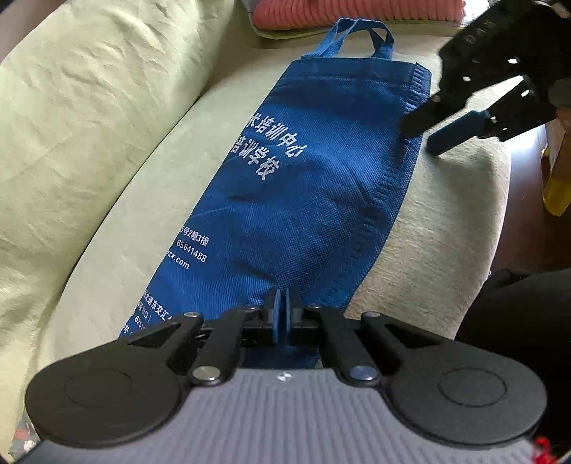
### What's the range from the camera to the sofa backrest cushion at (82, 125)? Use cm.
36.6 cm

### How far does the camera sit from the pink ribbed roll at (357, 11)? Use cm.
39.9 cm

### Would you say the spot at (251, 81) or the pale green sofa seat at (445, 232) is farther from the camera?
The spot at (251, 81)

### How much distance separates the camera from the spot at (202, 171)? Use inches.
12.8 in

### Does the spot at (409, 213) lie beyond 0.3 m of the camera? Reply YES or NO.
NO

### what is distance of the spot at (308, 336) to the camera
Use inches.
3.9 in

